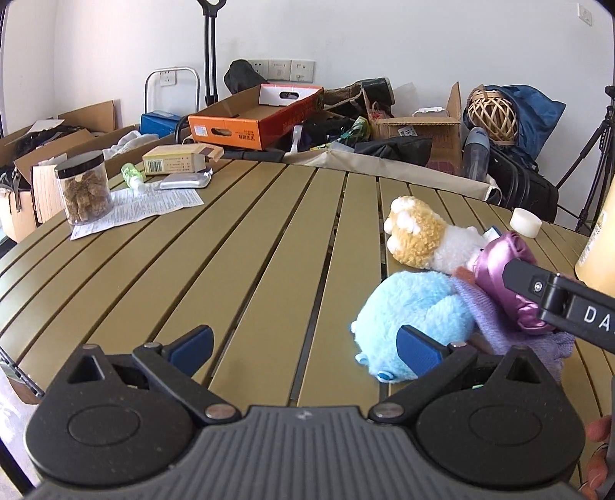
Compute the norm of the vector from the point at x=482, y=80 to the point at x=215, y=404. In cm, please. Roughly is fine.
around 122cm
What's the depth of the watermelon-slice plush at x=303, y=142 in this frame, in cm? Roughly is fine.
There isn't a watermelon-slice plush in this view.
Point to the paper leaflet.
x=142, y=206
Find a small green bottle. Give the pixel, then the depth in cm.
x=133, y=175, 43cm
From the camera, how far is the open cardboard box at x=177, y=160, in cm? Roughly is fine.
around 48cm
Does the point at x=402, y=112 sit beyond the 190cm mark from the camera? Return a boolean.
false
